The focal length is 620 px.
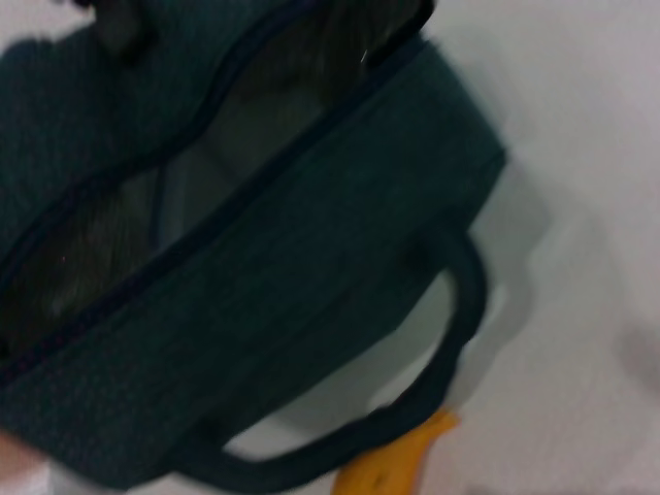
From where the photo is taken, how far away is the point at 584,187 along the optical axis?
12.17 inches

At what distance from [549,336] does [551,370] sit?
1.6 centimetres

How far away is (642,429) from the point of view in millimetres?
292

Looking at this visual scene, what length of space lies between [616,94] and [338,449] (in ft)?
0.713

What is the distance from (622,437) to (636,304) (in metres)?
0.062

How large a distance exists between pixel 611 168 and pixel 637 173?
12 mm

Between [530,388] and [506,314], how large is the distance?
0.037 m

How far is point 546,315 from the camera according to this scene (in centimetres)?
31.0

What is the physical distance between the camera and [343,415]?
32.9cm

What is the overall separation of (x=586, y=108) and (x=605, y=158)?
0.089ft

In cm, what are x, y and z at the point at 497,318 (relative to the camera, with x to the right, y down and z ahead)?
(7.9, 3.4, 30.9)

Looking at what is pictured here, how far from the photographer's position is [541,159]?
315 millimetres

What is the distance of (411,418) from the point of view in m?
0.282

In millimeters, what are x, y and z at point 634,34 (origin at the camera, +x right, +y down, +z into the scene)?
(148, -107, 314)

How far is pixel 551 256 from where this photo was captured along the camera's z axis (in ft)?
1.011

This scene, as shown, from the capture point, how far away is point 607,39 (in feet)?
1.037

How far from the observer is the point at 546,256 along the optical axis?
1.012ft

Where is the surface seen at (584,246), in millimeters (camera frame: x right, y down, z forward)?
(120, -1, 306)
